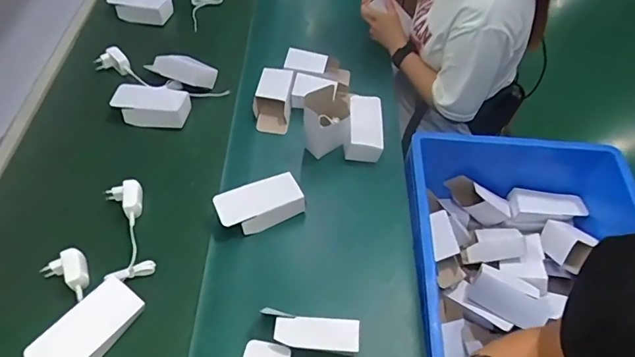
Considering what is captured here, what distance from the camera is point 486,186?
3.238 ft

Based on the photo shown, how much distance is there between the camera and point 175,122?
0.92 m

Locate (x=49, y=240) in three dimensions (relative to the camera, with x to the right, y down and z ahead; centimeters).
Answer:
(-61.9, 14.2, 106.1)

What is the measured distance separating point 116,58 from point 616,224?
1125 millimetres

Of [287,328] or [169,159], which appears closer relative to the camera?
[287,328]

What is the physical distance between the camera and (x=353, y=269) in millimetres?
802

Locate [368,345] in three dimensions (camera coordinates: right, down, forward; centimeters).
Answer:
(7.6, 25.0, 68.8)

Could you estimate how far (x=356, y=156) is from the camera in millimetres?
877

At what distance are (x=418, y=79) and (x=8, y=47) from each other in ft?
2.82

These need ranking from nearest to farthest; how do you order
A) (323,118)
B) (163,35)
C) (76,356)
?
(76,356), (323,118), (163,35)

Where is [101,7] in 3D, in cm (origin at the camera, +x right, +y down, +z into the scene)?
(-54.8, -43.4, 116.8)

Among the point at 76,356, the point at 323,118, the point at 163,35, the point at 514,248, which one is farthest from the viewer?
the point at 163,35

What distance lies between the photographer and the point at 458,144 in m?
0.91

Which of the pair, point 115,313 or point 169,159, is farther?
point 169,159

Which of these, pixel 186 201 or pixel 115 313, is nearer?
pixel 115 313

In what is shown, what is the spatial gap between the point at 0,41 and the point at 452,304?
1.04 m

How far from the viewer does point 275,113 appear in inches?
36.77

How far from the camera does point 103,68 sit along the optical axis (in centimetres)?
102.7

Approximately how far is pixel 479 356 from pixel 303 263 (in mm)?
419

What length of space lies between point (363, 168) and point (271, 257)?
0.25 m

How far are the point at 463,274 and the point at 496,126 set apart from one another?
0.41 m

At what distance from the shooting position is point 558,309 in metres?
0.87

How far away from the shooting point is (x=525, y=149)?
2.961 ft
